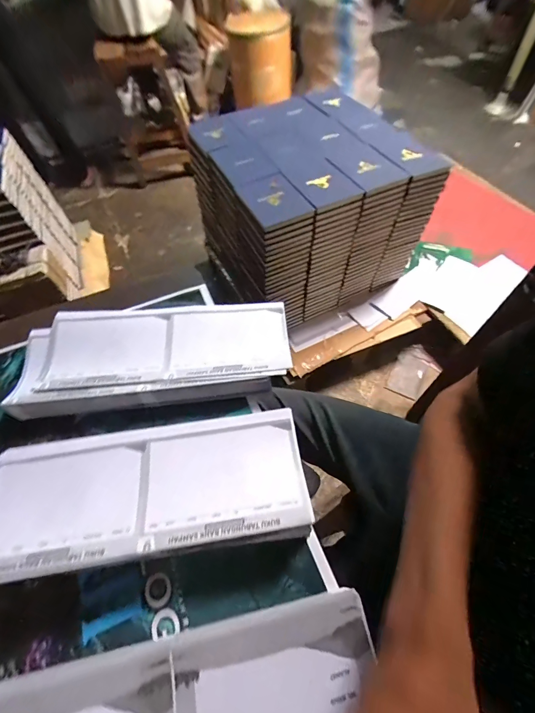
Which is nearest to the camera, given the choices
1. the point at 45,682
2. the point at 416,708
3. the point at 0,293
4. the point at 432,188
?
the point at 416,708

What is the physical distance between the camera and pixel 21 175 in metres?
1.277

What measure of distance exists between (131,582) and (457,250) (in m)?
1.652

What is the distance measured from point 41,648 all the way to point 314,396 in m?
0.419

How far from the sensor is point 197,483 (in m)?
0.320

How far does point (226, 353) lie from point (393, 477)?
29.4cm

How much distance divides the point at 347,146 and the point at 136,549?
1.207 metres

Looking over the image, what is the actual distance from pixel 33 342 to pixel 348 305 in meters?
1.061

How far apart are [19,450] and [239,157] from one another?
100.7cm

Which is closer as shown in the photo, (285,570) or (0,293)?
(285,570)

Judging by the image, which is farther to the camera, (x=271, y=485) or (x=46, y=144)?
(x=46, y=144)

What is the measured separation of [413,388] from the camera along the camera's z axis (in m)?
1.238

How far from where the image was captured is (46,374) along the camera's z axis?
0.404 m

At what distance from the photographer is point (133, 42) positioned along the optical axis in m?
1.694

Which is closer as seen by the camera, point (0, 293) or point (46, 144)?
point (0, 293)

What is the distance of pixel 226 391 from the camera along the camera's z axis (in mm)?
394

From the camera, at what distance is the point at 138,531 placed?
29.3 cm

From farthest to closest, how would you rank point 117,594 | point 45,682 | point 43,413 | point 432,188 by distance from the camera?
point 432,188 → point 43,413 → point 117,594 → point 45,682

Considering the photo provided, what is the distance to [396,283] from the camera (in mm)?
1334

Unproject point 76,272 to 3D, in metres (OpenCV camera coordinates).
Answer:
(-0.855, -0.375, 1.469)

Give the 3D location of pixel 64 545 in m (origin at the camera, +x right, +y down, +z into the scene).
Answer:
(-0.179, 0.166, 0.290)

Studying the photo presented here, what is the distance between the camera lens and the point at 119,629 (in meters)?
0.292

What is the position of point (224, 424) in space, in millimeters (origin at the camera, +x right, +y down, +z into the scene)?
(-46, 73, 353)
